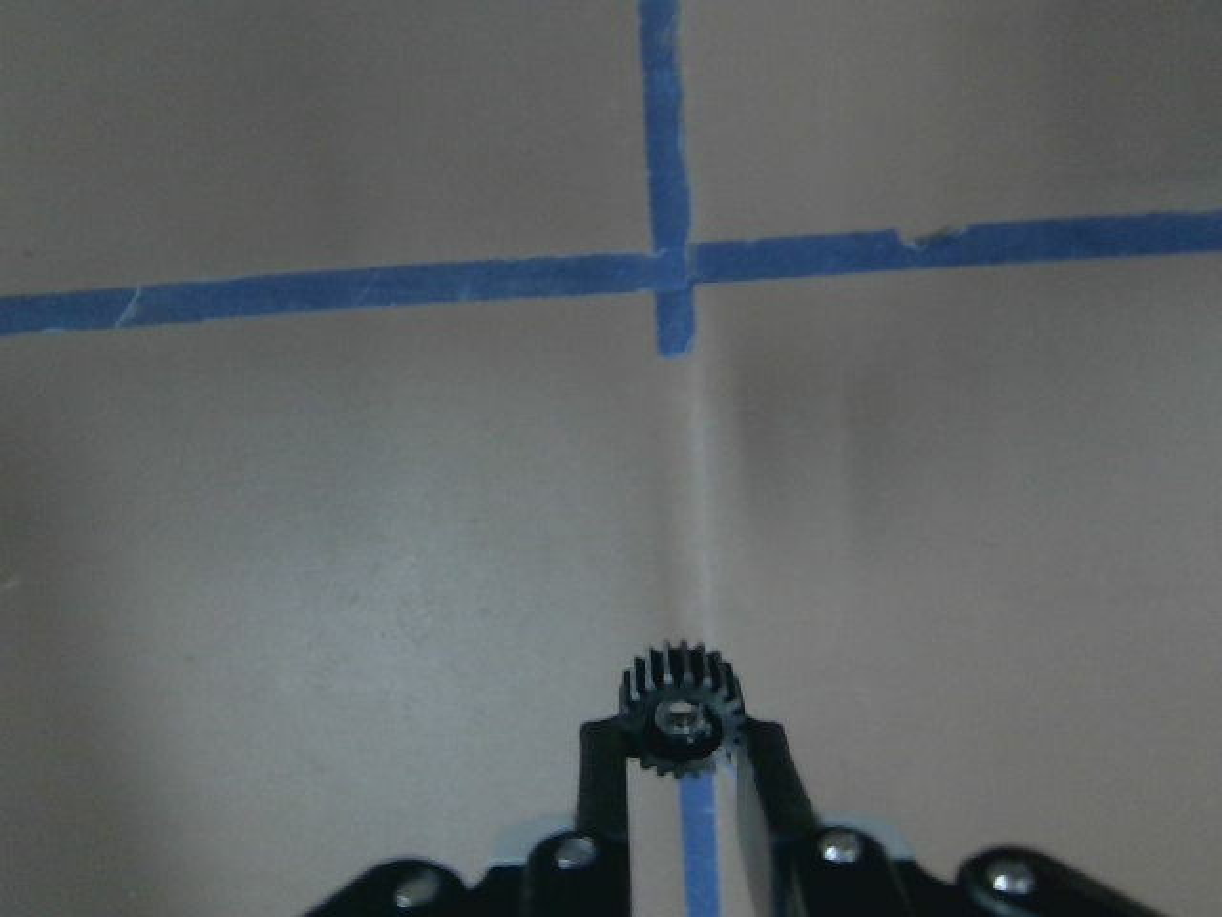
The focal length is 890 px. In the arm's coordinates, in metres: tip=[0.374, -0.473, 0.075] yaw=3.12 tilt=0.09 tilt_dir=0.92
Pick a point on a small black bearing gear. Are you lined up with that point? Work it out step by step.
Small black bearing gear: pixel (680, 696)
Spot straight below the gripper: (679, 768)
Error right in the image: about 0.000 m
Error up in the image: about 0.014 m
Image right, in the arm's axes = (cos(yaw), sin(yaw)) = (cos(3.12), sin(3.12)) = (-1.000, 0.022)
Image up, in the arm's axes = (-sin(yaw), cos(yaw)) = (-0.022, -1.000)
Move = error right * image right + error up * image up = 0.000 * (-1.000, 0.022) + 0.014 * (-0.022, -1.000) = (0.000, -0.014) m
Goal = tip + move = (0.374, -0.473) + (0.000, -0.014) = (0.374, -0.487) m
Length of the move = sqrt(0.000^2 + (-0.014)^2) = 0.014 m
Lined up (within 0.02 m)? 0.014 < 0.02, so yes
